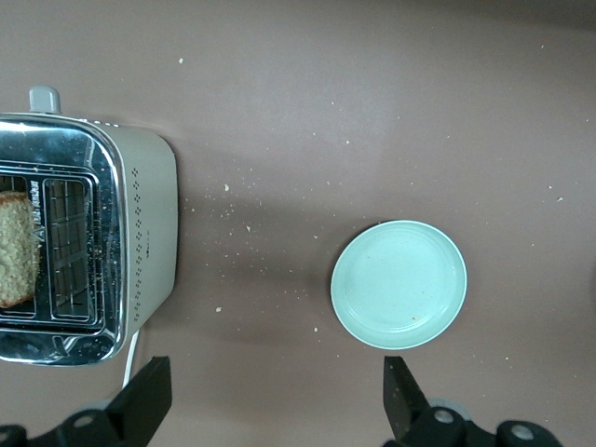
**Question:** If I wanted my jaws lined up with the mint-green plate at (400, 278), how far would I slide sideways?
**Answer:** To be in line with the mint-green plate, the fingertips should slide 15.8cm right.

**Question:** If I wanted my jaws lined up with the toaster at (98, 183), how far would I slide sideways?
**Answer:** To be in line with the toaster, the fingertips should slide 17.5cm left.

**Question:** How far does the hand need to go straight ahead to be even with the toaster?
**Answer:** Counting only the direction the gripper points, the toaster is ahead of the jaw tips by 17.0cm.

